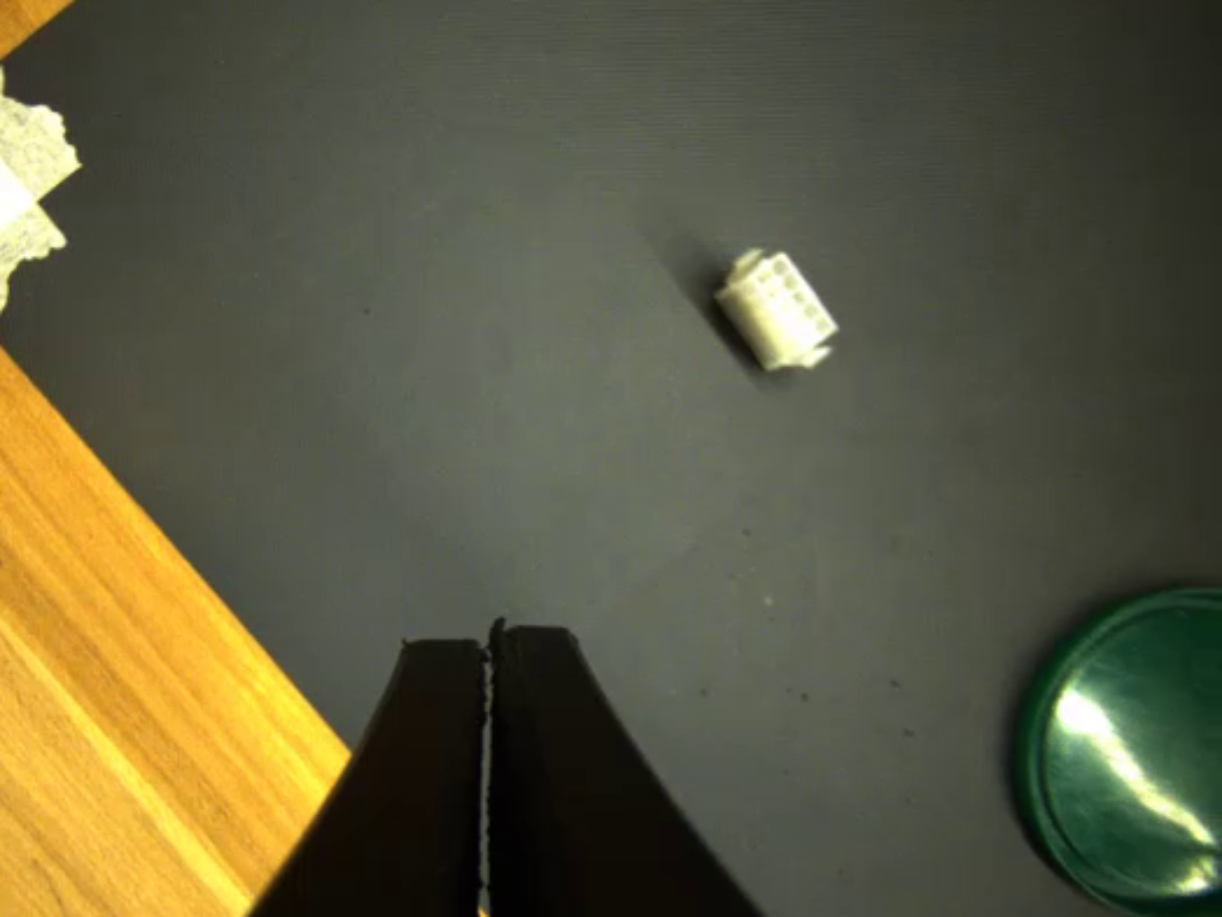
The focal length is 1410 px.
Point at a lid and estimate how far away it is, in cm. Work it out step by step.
Location: (1129, 750)
Edges: (1115, 605), (1115, 906)
Size in the image = 906 - 605 = 301 px
Actual size: about 7.5 cm
Distance = focal length * actual size / size in the image = 1410 * 7.5 / 301 = 35.1 cm
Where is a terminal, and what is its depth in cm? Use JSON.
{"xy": [775, 311], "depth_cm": 30.8}
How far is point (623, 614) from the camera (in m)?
0.329
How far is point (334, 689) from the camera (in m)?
0.319
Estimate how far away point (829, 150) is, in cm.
33.1
